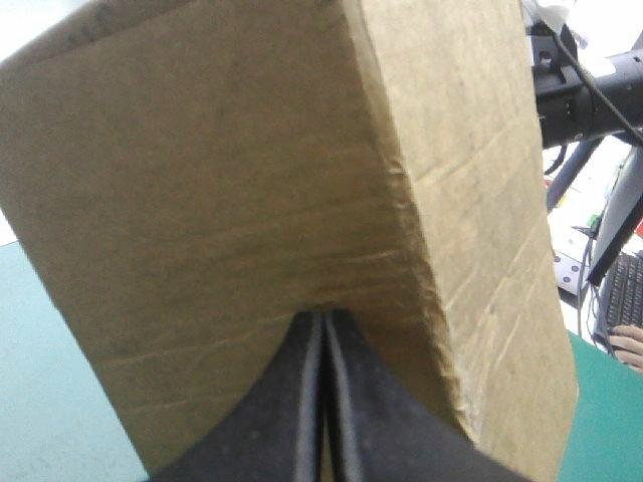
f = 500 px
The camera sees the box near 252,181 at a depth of 0.112 m.
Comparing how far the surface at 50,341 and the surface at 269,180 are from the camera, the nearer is the surface at 269,180.
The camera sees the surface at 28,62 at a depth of 0.116 m.
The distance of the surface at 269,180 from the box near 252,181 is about 0.004 m.
